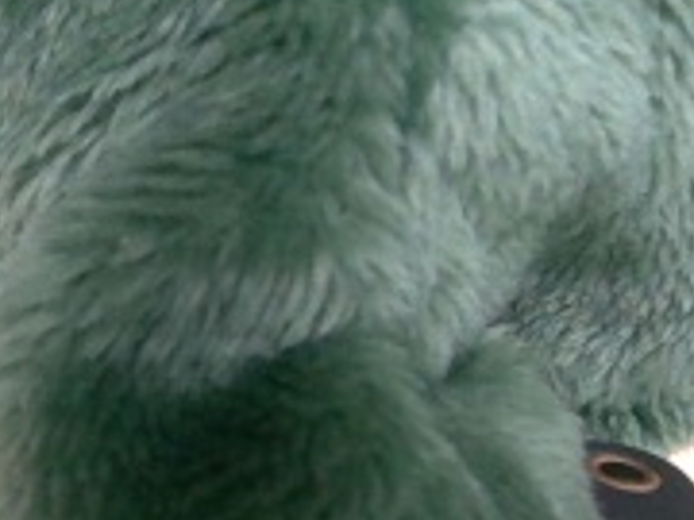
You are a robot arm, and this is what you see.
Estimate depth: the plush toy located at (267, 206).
6.7 centimeters

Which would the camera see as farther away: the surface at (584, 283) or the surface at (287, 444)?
the surface at (584, 283)

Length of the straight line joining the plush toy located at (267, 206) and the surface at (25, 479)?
2.9 centimeters

